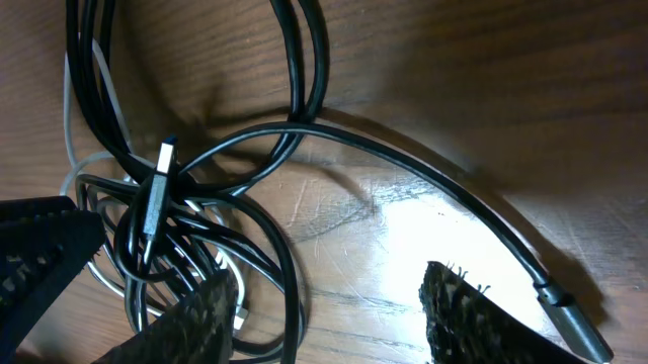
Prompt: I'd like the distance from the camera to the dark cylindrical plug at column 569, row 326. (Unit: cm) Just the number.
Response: 10.5

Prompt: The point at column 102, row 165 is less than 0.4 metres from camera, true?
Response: yes

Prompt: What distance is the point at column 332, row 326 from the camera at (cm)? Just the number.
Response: 15.8

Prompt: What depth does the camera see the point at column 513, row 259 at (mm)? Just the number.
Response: 111

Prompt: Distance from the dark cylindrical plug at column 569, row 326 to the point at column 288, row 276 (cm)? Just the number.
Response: 10.6

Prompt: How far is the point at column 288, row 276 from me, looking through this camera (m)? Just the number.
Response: 0.151

